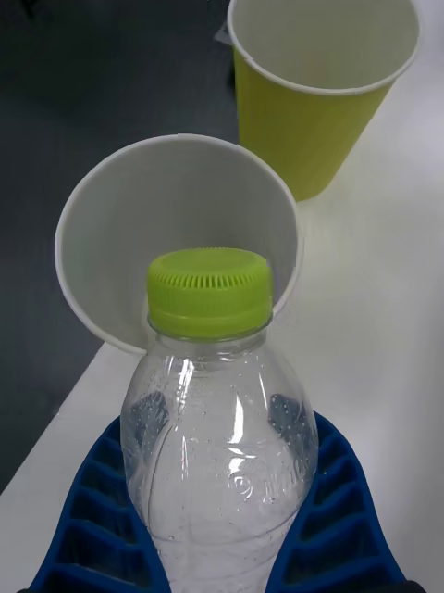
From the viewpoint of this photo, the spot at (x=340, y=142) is 443 millimetres away.
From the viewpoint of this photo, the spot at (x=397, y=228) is 563 millimetres away.
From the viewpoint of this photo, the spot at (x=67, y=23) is 1740 millimetres away.
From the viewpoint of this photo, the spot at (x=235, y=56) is 388 millimetres away.
